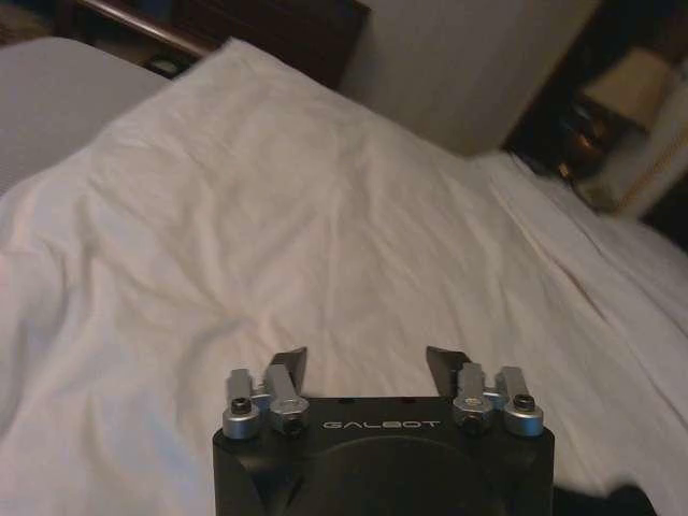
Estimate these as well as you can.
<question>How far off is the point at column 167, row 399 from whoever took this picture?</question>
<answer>approx. 36.8cm</answer>
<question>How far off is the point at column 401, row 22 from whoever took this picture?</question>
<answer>approx. 306.3cm</answer>
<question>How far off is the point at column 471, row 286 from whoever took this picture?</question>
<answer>approx. 80.1cm</answer>
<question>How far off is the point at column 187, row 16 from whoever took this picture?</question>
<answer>approx. 255.9cm</answer>
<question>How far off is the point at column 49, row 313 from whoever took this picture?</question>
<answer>approx. 38.6cm</answer>
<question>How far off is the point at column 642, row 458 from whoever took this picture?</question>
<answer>approx. 62.5cm</answer>
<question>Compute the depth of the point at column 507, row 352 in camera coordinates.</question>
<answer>approx. 69.8cm</answer>
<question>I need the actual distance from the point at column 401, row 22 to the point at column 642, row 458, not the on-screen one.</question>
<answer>approx. 318.9cm</answer>
